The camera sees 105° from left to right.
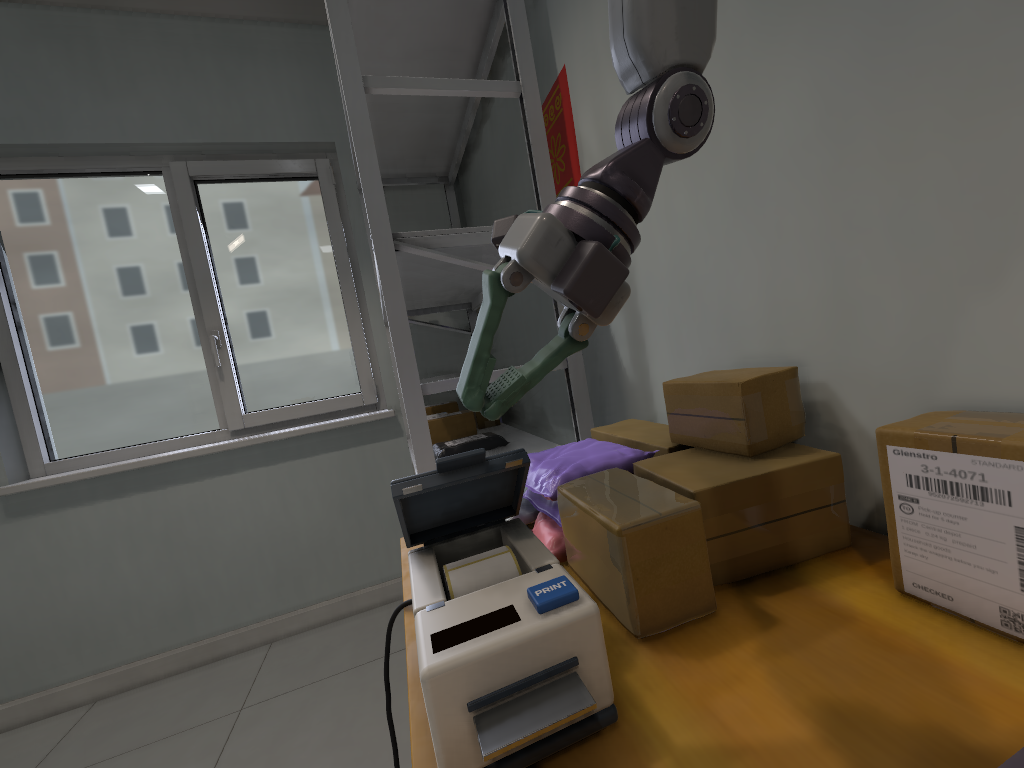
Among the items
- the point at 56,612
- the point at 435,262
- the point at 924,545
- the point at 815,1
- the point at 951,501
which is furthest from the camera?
the point at 56,612

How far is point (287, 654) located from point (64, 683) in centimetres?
79.5

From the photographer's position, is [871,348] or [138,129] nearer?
[871,348]

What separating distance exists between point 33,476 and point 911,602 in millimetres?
2496

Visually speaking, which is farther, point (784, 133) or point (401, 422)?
point (401, 422)

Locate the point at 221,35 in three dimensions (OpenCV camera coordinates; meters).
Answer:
(-1.195, -1.434, 1.610)

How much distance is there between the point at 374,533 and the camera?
180.1cm

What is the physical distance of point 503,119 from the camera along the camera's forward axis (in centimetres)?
124.1

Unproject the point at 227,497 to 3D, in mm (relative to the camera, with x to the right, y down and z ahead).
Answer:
(-1185, 473, 1630)

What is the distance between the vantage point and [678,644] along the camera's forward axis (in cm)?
33.3

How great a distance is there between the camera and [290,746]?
3.801 feet

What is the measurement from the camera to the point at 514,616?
270 mm

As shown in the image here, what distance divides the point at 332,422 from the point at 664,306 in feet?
4.84

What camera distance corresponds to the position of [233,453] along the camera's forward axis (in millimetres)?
1635

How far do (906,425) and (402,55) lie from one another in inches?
53.49

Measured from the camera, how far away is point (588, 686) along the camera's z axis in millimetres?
265

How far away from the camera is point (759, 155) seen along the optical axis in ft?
1.61

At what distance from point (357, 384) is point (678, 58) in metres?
3.51

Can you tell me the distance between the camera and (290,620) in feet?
5.55

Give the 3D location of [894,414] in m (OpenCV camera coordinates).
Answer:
(0.398, 0.032, 0.407)

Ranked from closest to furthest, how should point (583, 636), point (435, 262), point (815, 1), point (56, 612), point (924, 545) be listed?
point (583, 636) < point (924, 545) < point (815, 1) < point (435, 262) < point (56, 612)

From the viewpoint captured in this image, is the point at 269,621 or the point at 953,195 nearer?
the point at 953,195

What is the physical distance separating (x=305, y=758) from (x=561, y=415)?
48.21 inches
